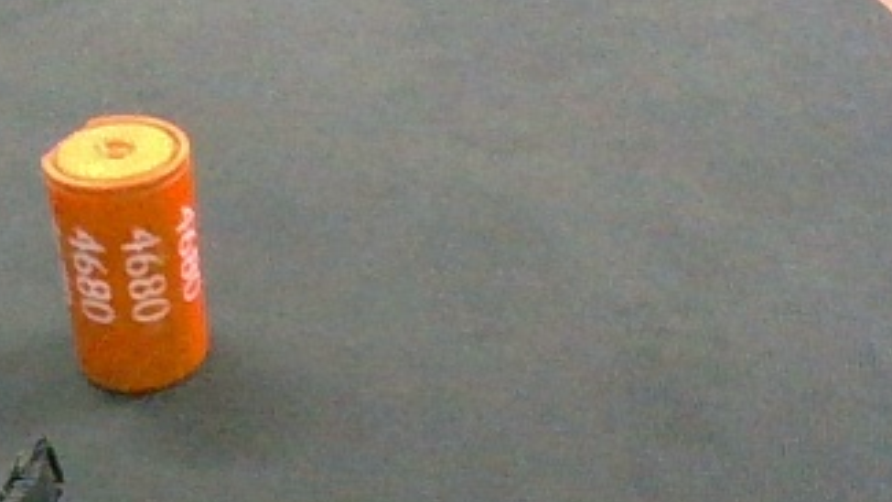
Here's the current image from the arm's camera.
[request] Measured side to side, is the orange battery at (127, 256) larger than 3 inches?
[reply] Nope.
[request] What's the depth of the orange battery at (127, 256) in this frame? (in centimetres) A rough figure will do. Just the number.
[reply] 34
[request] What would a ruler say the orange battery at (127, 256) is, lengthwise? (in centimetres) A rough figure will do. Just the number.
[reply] 9
